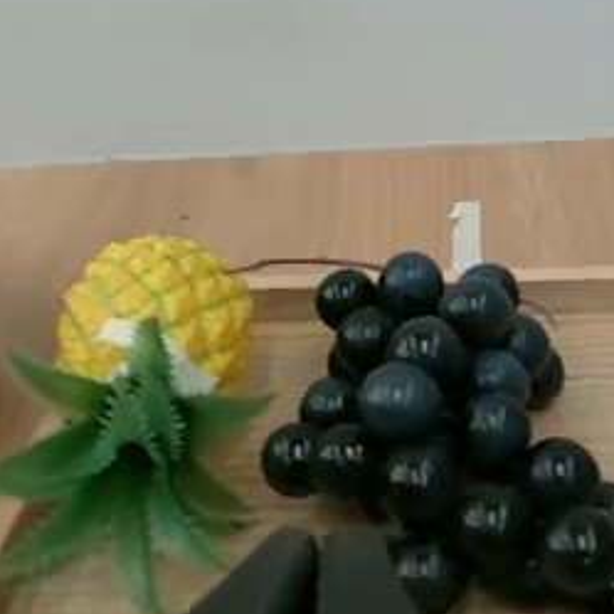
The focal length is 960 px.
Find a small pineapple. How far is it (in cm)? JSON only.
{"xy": [151, 309], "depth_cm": 27.3}
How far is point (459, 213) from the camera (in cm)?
42.7
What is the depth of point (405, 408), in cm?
23.6
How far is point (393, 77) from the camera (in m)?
0.46
